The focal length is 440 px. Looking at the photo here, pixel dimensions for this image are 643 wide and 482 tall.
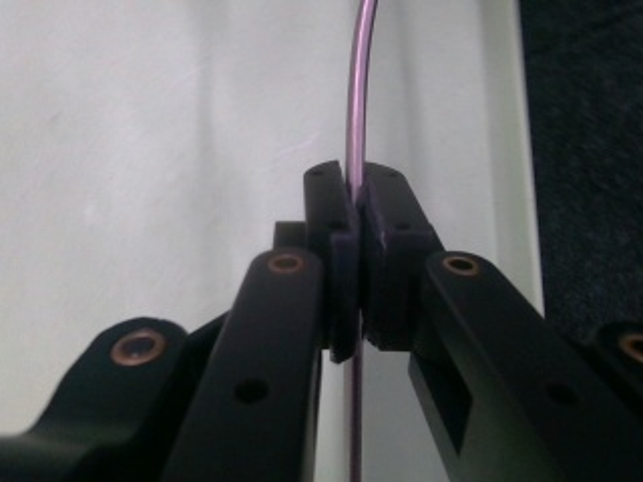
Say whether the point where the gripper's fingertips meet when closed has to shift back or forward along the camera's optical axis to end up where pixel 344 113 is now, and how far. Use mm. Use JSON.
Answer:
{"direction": "forward", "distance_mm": 63}

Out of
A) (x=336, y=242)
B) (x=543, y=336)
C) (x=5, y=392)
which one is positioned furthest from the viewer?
(x=5, y=392)

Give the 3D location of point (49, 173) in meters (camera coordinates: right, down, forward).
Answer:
(-0.101, -0.025, 0.160)

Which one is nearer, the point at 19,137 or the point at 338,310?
the point at 338,310

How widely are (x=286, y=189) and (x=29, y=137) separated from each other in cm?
9.8

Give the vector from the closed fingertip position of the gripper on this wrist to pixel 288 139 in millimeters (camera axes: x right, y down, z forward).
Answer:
(-17, -34, 60)

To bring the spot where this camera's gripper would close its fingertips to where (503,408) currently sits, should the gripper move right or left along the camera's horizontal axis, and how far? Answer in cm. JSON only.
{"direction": "right", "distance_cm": 1.9}

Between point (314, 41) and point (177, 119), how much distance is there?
6.2 centimetres

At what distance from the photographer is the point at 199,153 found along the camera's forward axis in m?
0.165

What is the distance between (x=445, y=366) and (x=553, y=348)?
0.021m

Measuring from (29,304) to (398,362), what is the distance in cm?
13.4

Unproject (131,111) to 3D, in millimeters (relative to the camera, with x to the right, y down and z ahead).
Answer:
(-72, -49, 165)

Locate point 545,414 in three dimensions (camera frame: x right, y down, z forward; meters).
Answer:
(0.026, 0.020, 0.051)

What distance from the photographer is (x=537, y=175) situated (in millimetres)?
193

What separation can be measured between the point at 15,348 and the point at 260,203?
10.0 centimetres

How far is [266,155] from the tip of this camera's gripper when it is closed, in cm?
7.0

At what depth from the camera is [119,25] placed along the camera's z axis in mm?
169

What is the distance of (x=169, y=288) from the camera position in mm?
158

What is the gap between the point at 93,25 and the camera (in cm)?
16.9

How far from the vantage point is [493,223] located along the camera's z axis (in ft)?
0.550

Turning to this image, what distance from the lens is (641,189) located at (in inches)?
6.64

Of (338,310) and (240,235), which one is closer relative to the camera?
(338,310)

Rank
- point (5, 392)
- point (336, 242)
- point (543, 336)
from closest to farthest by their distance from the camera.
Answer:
point (543, 336), point (336, 242), point (5, 392)

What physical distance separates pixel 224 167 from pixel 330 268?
9.3cm

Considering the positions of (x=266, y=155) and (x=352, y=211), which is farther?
(x=266, y=155)

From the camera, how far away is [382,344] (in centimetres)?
9.1

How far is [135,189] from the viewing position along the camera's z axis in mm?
162
